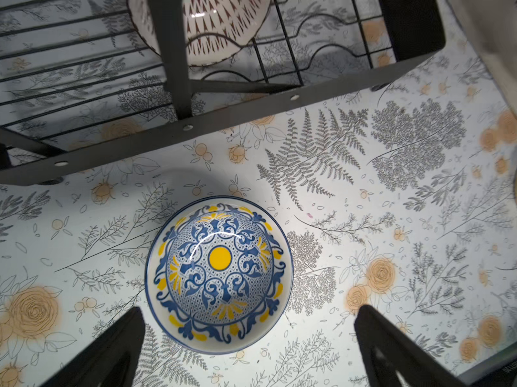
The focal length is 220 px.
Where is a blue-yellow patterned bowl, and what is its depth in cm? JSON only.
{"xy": [219, 258], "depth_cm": 22.1}
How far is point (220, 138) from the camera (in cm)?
23.6
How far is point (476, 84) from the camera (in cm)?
29.9
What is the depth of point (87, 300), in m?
0.208
